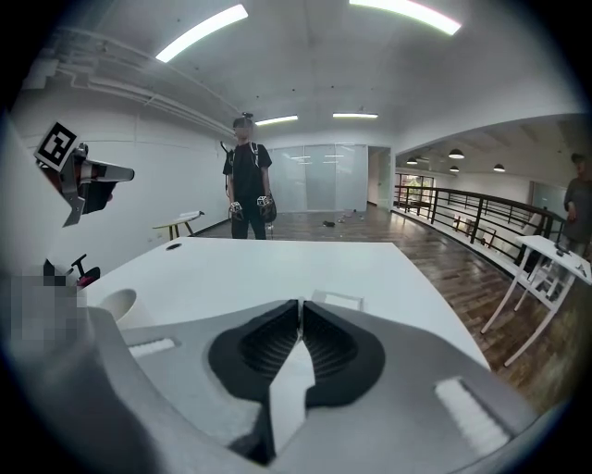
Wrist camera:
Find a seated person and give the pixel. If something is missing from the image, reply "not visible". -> not visible
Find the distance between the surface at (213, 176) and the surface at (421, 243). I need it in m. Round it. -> 4.6 m
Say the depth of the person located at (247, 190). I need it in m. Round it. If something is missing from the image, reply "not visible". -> 1.2 m
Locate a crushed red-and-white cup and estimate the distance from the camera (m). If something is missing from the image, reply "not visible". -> not visible
